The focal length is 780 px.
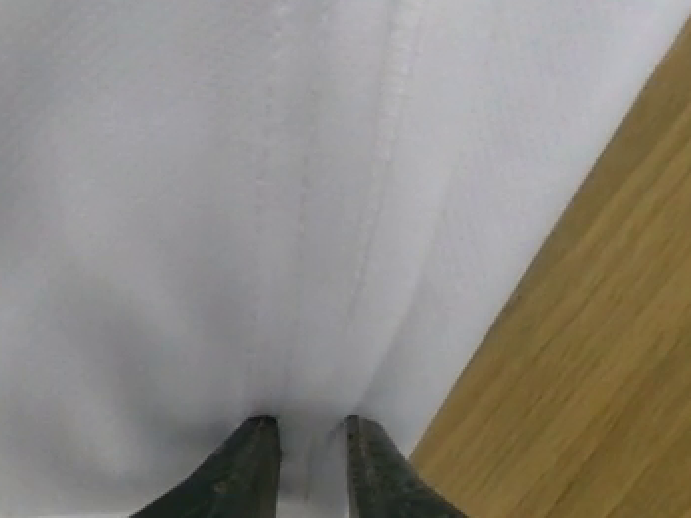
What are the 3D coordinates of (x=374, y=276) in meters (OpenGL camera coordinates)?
(0.005, -0.003, -0.135)

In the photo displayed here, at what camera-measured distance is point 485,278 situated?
0.455ft

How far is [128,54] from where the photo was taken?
113mm

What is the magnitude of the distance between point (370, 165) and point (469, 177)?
1.7 cm

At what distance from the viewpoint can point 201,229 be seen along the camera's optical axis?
127 mm

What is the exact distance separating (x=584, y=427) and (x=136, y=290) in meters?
0.094

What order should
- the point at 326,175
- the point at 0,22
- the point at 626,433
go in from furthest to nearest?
the point at 626,433, the point at 326,175, the point at 0,22

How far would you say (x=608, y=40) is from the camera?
0.407 ft

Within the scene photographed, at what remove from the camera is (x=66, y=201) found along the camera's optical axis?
0.390 feet

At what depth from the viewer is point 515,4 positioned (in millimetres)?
122

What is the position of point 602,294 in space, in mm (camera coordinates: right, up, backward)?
(49, -7, -147)

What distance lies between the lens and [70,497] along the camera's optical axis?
0.140 metres

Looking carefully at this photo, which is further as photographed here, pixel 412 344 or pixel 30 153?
pixel 412 344

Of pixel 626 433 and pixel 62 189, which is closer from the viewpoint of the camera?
pixel 62 189

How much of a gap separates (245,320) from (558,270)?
0.191ft

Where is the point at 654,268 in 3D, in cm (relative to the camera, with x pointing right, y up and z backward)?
(5.8, -0.2, -14.6)

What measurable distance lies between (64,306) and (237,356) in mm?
31

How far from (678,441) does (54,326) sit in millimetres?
127

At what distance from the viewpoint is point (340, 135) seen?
0.410 ft

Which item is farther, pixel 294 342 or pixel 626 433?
pixel 626 433

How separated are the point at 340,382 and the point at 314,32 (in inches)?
2.41

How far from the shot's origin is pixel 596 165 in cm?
13.7

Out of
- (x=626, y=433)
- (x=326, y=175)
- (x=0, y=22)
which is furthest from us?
(x=626, y=433)
